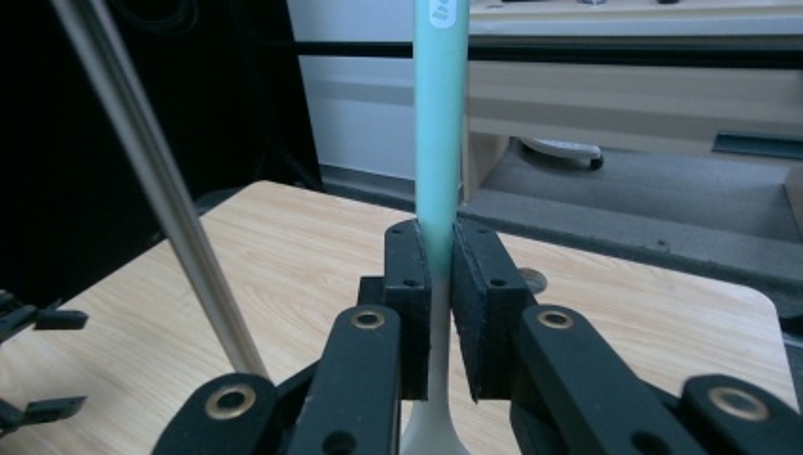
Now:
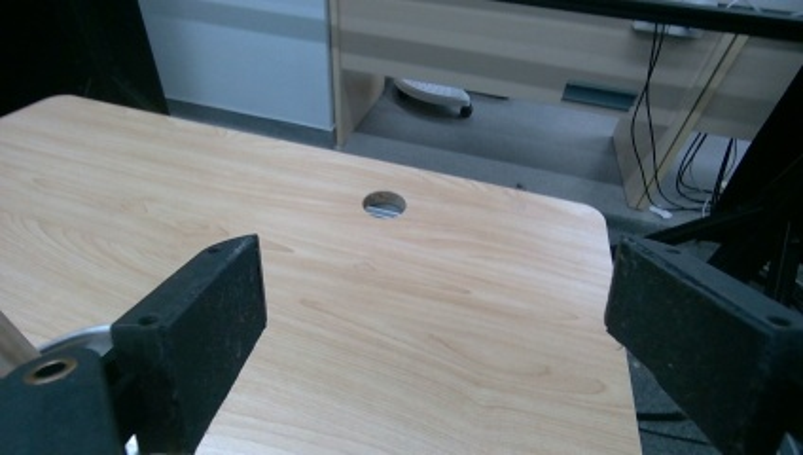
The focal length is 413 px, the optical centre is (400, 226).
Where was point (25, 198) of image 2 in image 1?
[243, 267]
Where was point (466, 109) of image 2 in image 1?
[597, 161]
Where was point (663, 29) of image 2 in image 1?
out of view
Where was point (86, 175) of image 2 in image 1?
[281, 249]
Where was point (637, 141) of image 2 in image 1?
out of view
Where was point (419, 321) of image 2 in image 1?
hidden
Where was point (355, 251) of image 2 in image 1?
hidden
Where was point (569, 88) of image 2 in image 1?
[720, 138]
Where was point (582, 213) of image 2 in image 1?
[745, 297]
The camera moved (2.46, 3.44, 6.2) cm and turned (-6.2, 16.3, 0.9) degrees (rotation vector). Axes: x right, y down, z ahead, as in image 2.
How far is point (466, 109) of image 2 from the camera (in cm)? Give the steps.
In image 1: (597, 161)
Lens distortion: small
Without the rotation = (597, 161) rotated by (6.2, -16.3, -0.9) degrees = (468, 120)
Disparity in y = 120 - 109 = 11 px
Pixels from centre = 120 - 226 = -106 px
Depth = (focal length * move down - pixels from centre * move ahead) / disparity = (413 * 3.44 - (-106) * 6.2) / 11 = (1420.72 - (-657.2)) / 11 = 2077.92 / 11 = 188.9 cm
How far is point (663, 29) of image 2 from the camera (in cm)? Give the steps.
In image 1: out of view, so can't triangulate
Estimated depth: about 113.1 cm
